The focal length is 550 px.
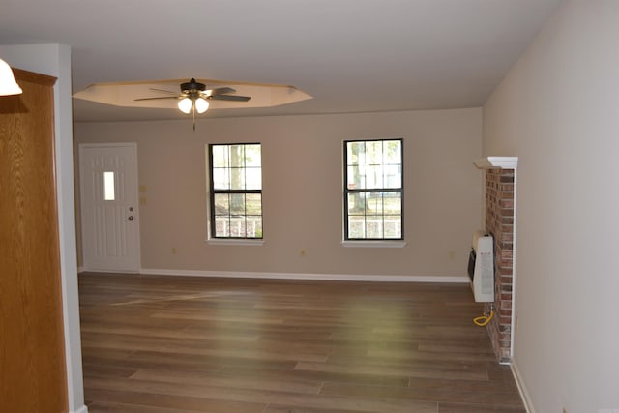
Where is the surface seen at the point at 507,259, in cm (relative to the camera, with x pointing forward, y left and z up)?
(427, -153, -41)

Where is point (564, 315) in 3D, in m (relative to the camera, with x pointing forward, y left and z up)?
(2.59, -1.19, -0.51)

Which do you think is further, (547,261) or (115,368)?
(115,368)

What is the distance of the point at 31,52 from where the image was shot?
337 centimetres

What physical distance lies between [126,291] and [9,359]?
4.26 m

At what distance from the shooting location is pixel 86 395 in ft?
12.9

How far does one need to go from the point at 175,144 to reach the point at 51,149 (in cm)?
489

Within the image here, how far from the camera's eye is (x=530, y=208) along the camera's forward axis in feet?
11.5

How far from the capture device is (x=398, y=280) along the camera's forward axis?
756 centimetres

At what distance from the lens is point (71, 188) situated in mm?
3477

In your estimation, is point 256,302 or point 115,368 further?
point 256,302

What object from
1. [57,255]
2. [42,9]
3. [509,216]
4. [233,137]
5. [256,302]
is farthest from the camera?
[233,137]

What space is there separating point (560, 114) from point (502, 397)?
2017 mm

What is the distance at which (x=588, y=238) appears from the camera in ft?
7.18

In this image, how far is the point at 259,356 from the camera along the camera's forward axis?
462 cm

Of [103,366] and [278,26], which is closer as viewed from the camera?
[278,26]

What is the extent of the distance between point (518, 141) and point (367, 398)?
209cm

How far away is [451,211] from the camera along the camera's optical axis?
737 cm

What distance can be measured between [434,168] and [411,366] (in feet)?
11.8

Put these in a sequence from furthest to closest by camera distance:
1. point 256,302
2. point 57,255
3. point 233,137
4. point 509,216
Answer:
point 233,137 → point 256,302 → point 509,216 → point 57,255

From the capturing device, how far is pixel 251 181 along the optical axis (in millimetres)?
8055

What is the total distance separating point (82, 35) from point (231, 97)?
206 centimetres

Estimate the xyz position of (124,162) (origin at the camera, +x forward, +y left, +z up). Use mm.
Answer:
(8398, 2808, 675)
